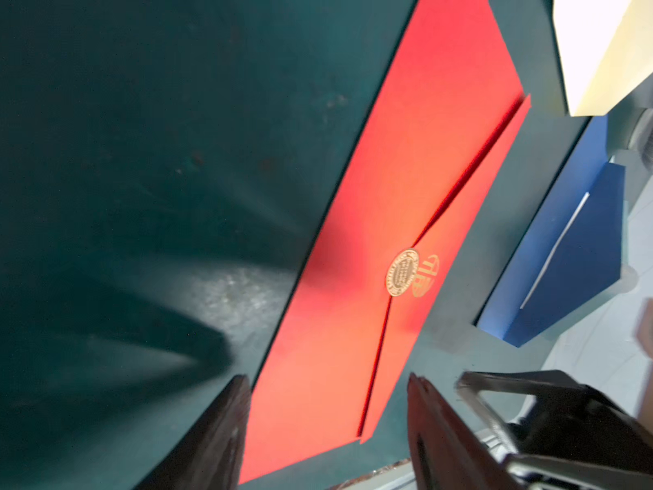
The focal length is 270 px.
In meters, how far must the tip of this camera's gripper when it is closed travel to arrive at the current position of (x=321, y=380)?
0.042

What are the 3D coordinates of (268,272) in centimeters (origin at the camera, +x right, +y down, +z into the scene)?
(-2.0, 0.9, 9.6)

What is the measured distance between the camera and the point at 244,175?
0.258ft

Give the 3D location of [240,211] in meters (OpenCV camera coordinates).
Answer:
(-0.025, -0.009, 0.082)

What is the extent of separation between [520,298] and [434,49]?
0.919ft

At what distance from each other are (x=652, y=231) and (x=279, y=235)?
886 millimetres

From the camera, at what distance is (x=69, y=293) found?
6.5cm

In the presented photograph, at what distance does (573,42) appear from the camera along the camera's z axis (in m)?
0.162

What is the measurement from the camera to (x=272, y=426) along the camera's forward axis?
127mm

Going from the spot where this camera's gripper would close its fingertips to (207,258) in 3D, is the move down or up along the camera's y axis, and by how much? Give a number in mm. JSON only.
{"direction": "up", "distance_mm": 44}

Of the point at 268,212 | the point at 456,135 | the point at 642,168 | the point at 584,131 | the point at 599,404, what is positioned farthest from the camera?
the point at 642,168

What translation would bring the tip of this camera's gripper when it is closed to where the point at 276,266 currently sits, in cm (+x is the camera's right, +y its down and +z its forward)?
(-1.9, -4.1, 0.0)

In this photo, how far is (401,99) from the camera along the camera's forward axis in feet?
0.332

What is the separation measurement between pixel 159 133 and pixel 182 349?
0.198 ft

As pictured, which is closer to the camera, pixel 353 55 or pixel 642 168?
pixel 353 55

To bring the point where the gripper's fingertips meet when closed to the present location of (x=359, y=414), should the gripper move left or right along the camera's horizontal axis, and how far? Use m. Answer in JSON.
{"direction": "right", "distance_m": 0.019}

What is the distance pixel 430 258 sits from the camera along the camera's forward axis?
0.505ft

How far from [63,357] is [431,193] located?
0.142 meters

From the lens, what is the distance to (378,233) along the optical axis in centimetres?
12.1

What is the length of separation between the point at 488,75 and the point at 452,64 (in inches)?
1.20

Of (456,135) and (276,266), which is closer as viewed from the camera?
(276,266)

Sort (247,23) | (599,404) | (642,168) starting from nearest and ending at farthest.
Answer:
(247,23) < (599,404) < (642,168)

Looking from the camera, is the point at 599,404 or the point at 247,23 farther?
the point at 599,404

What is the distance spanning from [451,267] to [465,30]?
0.394 ft

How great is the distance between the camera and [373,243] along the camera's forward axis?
0.121 metres

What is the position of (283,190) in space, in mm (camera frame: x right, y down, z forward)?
(-14, -17, 87)

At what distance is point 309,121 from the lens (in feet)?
0.275
